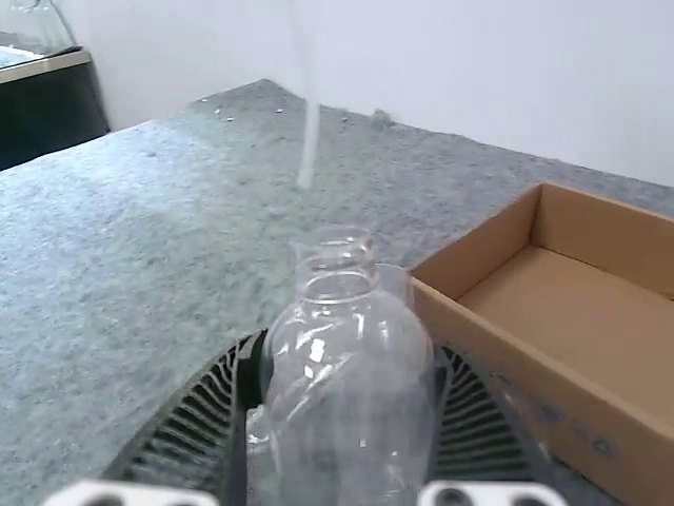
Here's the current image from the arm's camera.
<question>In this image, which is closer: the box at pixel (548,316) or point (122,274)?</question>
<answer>The box at pixel (548,316)</answer>
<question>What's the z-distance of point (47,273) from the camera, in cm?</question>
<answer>Approx. 42.1 cm</answer>
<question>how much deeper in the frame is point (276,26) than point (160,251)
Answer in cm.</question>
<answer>Approx. 31.4 cm</answer>
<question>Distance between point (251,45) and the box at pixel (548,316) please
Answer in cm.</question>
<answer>Approx. 70.4 cm</answer>
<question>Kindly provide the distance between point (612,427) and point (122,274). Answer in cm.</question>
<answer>Approx. 37.6 cm</answer>
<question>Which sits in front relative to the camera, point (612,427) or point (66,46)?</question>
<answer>Point (612,427)</answer>
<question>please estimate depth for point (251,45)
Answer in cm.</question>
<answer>Approx. 81.3 cm</answer>
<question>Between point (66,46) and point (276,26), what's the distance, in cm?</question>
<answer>Approx. 77.8 cm</answer>
